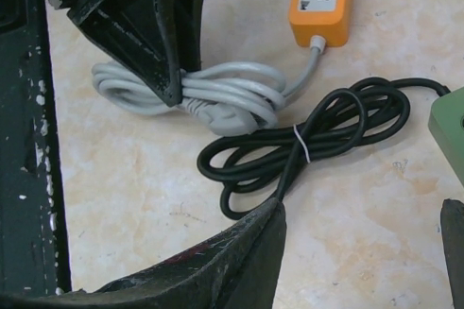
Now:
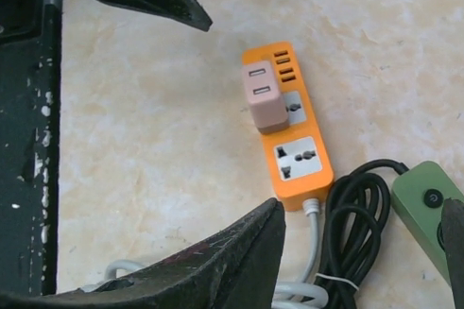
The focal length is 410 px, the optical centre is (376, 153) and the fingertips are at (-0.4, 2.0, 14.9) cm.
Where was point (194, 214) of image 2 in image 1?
[195, 187]
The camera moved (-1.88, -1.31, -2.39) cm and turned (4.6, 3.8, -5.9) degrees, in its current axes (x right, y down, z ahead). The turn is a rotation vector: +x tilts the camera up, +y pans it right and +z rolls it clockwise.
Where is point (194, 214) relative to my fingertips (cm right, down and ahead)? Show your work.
Same point in image 1: (195, 187)
Lens distortion: small
Without the rotation = (195, 187) rotated by (-4.6, -3.8, 5.9) degrees = (155, 201)
Disparity in x = 155 - 194 = -39 px
Pixels from centre = 155 - 376 = -221 px
Depth = (focal length * move right - pixels from centre * move ahead) / disparity = (410 * (-1.88) - (-221) * (-2.39)) / (-39) = (-770.8 - 528.19) / (-39) = -1298.99 / (-39) = 33.3 cm
Right of the camera = (x - centre x) * depth / focal length = (194 - 376) * 33.3 / 410 = -14.8 cm
Down from the camera = (y - centre y) * depth / focal length = (214 - 153) * 33.3 / 410 = 5.0 cm
Offset = (right, down, depth) - fingertips = (-14.8, 5.0, 33.3) - (-0.4, 2.0, 14.9) = (-14.4, 3.0, 18.4) cm
Between the fingers? no
